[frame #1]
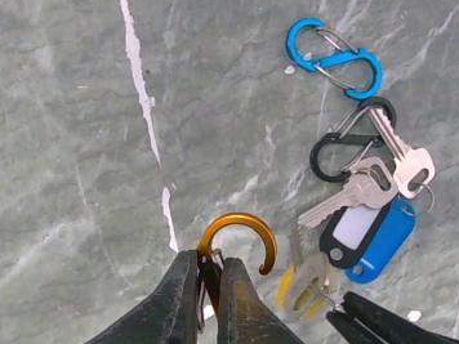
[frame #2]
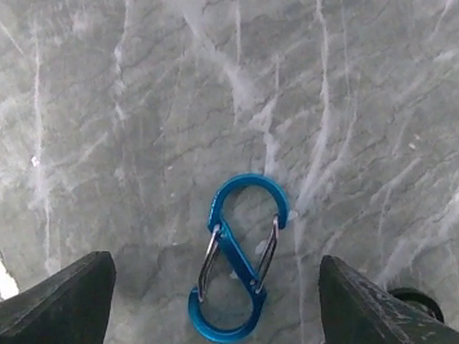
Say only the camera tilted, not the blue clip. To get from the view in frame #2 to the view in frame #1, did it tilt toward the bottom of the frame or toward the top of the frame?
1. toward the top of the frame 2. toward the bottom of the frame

2.

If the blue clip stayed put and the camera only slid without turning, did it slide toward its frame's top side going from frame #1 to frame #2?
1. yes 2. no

1.

